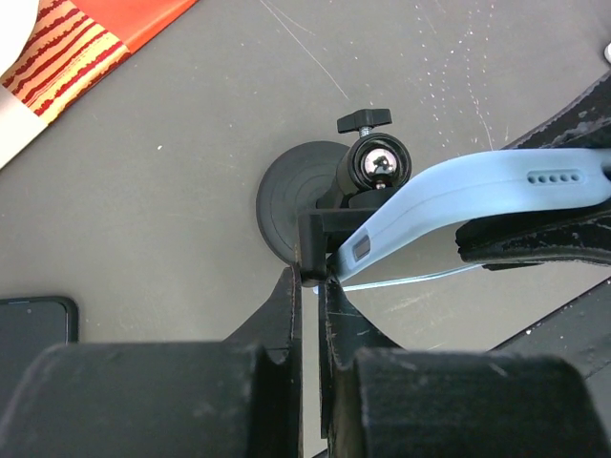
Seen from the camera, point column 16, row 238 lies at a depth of 29 cm.
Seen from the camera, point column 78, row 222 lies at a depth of 30 cm.
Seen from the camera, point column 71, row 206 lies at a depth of 30 cm.
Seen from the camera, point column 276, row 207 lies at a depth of 32 cm.
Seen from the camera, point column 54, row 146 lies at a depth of 30 cm.
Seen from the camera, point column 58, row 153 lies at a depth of 30 cm.
